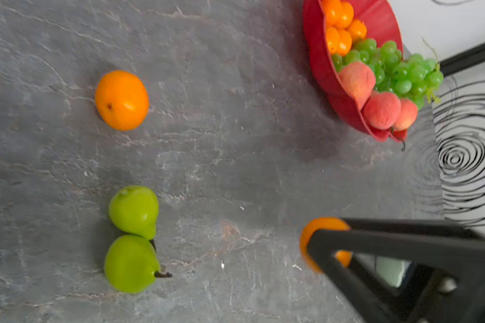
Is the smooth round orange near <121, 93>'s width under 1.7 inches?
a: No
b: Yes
b: Yes

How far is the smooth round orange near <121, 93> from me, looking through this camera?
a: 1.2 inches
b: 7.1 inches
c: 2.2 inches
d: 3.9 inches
b: 7.1 inches

